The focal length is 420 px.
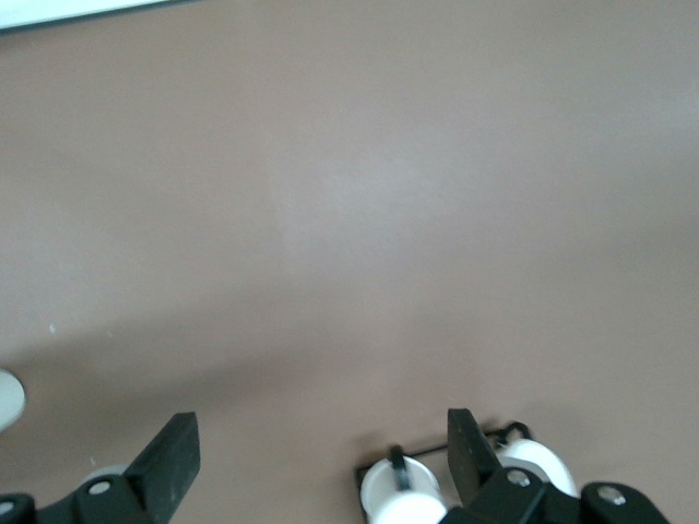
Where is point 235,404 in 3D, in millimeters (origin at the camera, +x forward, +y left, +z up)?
(578, 160, -193)

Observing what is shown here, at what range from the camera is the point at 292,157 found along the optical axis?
0.560 m

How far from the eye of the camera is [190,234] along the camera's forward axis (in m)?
0.556

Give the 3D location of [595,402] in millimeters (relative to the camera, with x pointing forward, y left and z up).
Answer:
(627, -365, -208)

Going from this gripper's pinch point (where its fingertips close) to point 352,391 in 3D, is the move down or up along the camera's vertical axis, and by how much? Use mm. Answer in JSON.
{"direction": "down", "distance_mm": 119}

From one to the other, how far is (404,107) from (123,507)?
1.828 feet

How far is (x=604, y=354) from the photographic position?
2.044ft

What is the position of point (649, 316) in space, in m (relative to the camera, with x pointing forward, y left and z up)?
(0.625, -0.444, -0.078)

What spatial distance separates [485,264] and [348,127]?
10.56 inches

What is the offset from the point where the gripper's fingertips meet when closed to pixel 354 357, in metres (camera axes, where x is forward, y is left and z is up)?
(0.425, -0.014, -0.071)

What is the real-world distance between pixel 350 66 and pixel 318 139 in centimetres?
10.5

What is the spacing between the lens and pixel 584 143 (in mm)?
596

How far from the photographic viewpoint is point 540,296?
607 mm

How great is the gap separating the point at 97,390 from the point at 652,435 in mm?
809

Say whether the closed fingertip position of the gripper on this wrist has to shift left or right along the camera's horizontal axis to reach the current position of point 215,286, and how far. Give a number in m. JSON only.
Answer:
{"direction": "left", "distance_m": 0.172}

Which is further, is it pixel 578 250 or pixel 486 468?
pixel 578 250

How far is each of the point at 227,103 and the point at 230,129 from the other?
0.034 m

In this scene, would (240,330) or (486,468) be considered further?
(240,330)

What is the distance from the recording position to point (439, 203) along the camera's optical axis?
583 mm

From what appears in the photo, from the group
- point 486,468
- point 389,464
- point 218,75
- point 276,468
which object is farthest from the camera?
point 276,468

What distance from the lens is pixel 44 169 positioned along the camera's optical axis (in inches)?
20.95

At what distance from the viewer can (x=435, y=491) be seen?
18.93 inches

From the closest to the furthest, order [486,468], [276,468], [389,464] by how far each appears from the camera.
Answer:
[486,468], [389,464], [276,468]

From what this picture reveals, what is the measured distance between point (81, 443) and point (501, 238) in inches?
25.16

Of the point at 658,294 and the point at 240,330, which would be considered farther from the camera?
the point at 658,294

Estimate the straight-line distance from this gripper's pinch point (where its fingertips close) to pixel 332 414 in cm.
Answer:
45.4

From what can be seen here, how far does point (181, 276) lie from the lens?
0.559 metres
